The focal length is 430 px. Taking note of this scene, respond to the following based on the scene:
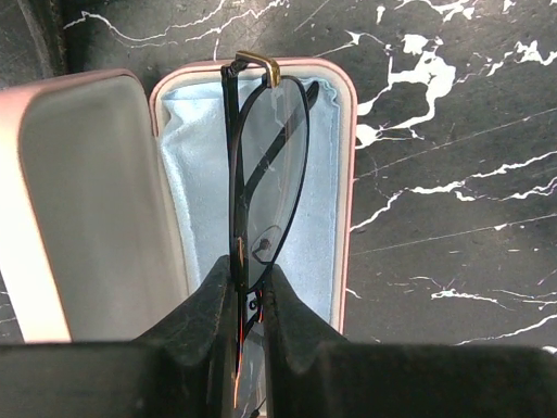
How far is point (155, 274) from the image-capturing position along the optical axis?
0.512ft

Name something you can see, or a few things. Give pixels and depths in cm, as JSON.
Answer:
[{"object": "light blue cloth", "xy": [190, 181], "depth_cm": 16.0}, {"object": "sunglasses", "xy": [269, 165], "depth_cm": 14.5}, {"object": "open pink case", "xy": [350, 169], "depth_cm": 16.0}]

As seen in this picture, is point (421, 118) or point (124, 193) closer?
point (124, 193)

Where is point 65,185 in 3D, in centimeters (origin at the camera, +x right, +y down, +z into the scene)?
(-5.3, -0.6, 10.2)

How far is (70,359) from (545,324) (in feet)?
0.685

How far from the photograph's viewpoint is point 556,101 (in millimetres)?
152

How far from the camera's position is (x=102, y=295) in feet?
0.396

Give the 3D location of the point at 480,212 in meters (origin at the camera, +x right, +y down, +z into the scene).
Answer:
(0.079, 0.001, 0.170)

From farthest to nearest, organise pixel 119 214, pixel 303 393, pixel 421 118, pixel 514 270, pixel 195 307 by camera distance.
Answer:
pixel 514 270 > pixel 421 118 > pixel 119 214 > pixel 195 307 > pixel 303 393

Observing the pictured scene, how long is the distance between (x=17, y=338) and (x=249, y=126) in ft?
0.569

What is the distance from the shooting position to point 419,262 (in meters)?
0.180

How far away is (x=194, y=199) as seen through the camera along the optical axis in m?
0.164

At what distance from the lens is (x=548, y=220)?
0.170m

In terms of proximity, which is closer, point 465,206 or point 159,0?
point 159,0

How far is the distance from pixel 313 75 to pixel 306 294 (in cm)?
9.1

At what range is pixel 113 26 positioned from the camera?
0.490 ft

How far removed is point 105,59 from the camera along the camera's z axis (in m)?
0.154

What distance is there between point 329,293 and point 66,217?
115 millimetres
